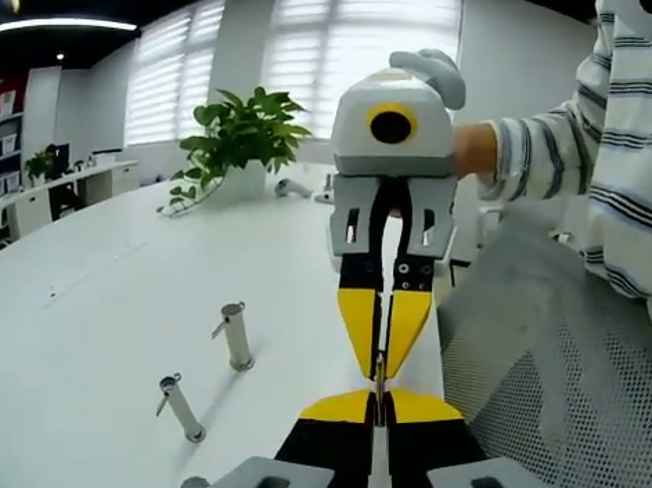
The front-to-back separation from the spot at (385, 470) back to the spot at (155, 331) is 13.5cm.
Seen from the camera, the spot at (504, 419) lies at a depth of 18.0cm.
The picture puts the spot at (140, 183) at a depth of 331.2cm.
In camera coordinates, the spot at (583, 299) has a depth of 18.0cm.
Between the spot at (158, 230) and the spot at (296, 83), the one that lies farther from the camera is the spot at (296, 83).
